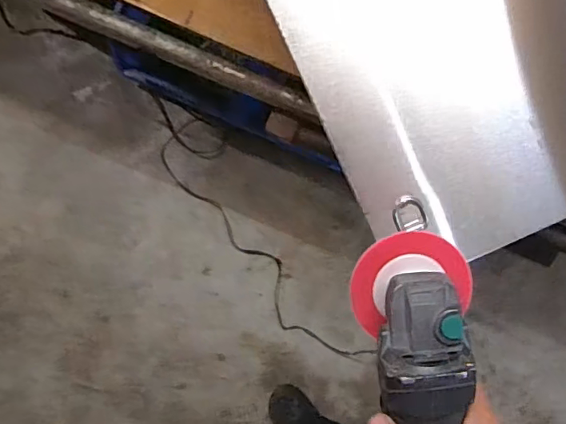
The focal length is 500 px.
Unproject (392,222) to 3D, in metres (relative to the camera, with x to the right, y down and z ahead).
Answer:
(0.102, 0.009, 0.462)

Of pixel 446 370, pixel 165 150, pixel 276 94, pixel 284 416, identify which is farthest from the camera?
pixel 165 150

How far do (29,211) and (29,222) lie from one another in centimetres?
3.3

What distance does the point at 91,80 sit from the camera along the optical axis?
5.233 feet

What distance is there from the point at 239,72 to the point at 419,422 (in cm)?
50.6

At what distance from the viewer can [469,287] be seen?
14.87 inches

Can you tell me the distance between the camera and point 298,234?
141.4 cm

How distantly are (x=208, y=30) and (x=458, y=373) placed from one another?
50.3cm

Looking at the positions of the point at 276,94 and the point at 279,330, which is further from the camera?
the point at 279,330

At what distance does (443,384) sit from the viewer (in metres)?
0.31

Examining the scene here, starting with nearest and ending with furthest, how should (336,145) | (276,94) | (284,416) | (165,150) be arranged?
(336,145), (276,94), (284,416), (165,150)

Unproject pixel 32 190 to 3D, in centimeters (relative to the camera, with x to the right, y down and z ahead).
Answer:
(-69.1, -4.6, 162.3)

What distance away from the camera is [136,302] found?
1.52 m

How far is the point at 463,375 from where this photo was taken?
1.007 feet

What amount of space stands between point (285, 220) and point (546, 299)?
73.9cm

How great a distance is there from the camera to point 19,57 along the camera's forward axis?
5.283ft

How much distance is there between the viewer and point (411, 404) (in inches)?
12.31

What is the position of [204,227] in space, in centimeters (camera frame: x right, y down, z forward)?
(-20.8, 4.9, 147.0)

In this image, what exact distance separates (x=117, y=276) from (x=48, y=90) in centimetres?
54.3

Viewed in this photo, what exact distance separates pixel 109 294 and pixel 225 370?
0.39m

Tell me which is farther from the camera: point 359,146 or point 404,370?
point 359,146

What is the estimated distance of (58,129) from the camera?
5.304 feet

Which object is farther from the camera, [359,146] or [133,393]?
[133,393]
